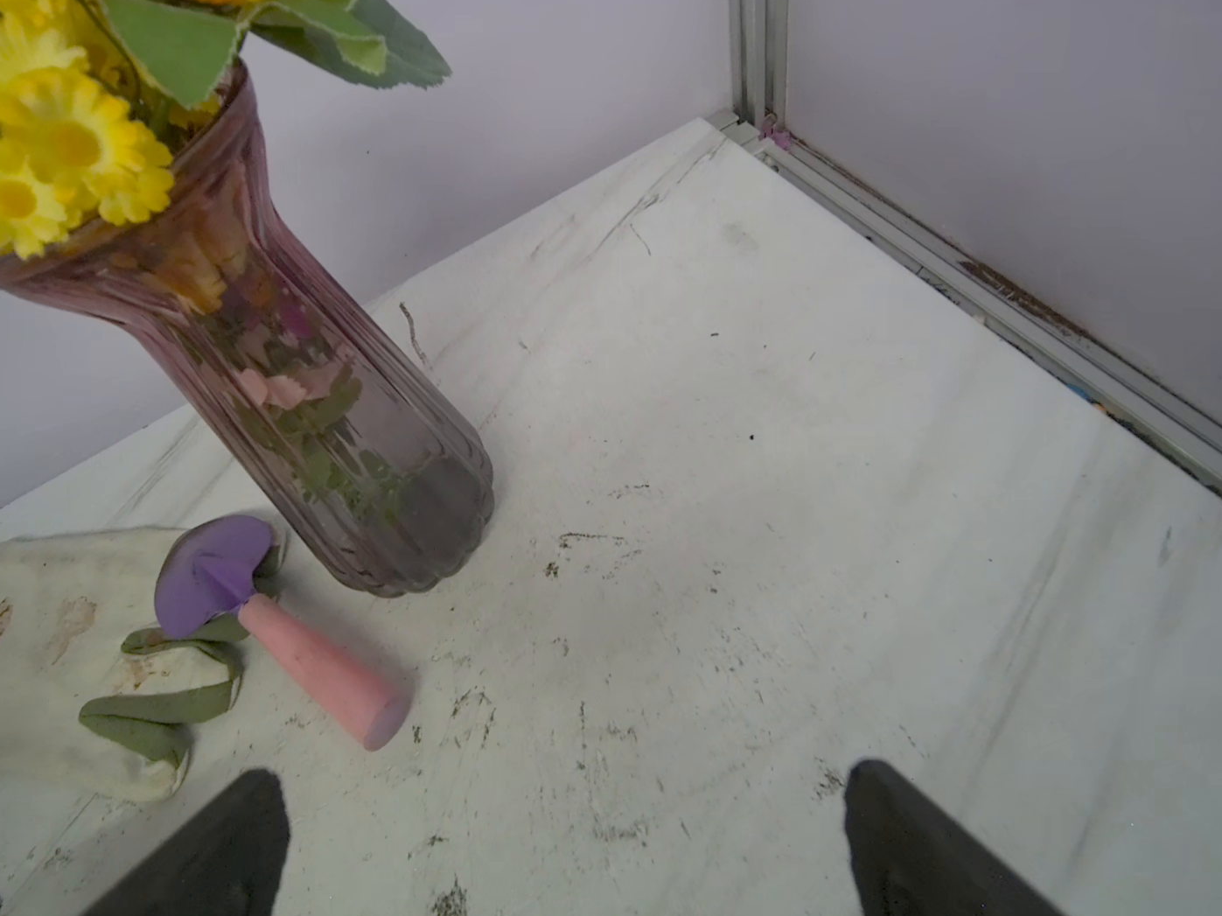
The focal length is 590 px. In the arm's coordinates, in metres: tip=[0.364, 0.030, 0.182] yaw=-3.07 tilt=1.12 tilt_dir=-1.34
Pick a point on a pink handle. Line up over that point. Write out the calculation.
Pink handle: at (353, 694)
Where the gripper would land: (689, 860)
Gap right in the picture ≈ -0.138 m
Gap up in the picture ≈ 0.062 m
Picture right, in the arm's axes = (cos(yaw), sin(yaw)) = (cos(-3.07), sin(-3.07)) = (-0.997, -0.072)
Picture up, in the arm's axes = (-sin(yaw), cos(yaw)) = (0.072, -0.997)
Move = gap right · picture right + gap up · picture up = -0.138 · (-0.997, -0.072) + 0.062 · (0.072, -0.997) = (0.142, -0.052) m
Goal = tip + move = (0.364, 0.030) + (0.142, -0.052) = (0.506, -0.022) m
Distance to move = √(0.142² + (-0.052)²) = 0.151 m
Already lined up (within 0.02 m)? 0.151 ≥ 0.02, so no
